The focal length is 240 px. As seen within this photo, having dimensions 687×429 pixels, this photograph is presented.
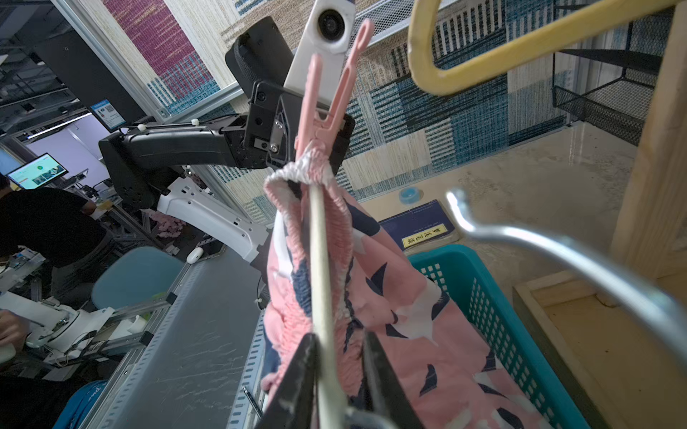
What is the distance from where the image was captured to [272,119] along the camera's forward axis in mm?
245

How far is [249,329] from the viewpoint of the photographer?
56.6 cm

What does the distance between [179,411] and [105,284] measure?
3.710ft

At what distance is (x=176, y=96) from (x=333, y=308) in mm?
789

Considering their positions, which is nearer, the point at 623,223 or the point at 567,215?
the point at 623,223

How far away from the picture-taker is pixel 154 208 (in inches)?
17.37

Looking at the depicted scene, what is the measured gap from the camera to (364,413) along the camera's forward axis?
0.229 feet

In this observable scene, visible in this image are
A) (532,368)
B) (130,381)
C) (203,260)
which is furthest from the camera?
(203,260)

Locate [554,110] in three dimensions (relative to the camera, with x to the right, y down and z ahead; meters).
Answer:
(0.568, -0.253, 0.637)

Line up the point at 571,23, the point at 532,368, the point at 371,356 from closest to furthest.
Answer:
1. the point at 371,356
2. the point at 571,23
3. the point at 532,368

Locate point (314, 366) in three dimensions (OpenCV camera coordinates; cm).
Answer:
(-0.8, 4.9, 8.2)

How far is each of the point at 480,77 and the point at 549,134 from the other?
2.160ft

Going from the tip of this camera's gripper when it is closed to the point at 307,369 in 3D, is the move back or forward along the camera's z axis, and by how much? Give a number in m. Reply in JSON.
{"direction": "back", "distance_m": 0.021}

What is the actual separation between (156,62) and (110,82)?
21.3cm

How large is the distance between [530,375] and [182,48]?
0.86 metres

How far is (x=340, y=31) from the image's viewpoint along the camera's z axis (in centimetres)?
21.0

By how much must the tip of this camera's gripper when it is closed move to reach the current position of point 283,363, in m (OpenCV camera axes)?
(-0.025, 0.011, 0.010)

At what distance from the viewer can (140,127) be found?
37.6cm

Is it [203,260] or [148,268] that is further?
[148,268]

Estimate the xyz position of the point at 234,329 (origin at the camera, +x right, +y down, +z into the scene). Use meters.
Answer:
(-0.255, 0.264, 0.582)

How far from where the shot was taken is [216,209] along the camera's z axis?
471 millimetres

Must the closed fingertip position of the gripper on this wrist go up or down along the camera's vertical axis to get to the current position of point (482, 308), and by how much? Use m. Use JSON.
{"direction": "down", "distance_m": 0.067}

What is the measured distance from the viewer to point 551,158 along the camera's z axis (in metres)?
0.54

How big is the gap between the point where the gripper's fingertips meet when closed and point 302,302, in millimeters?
23

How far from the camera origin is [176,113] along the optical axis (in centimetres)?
68.5

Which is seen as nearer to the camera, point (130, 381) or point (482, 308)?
point (482, 308)

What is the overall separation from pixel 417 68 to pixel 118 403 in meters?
0.87
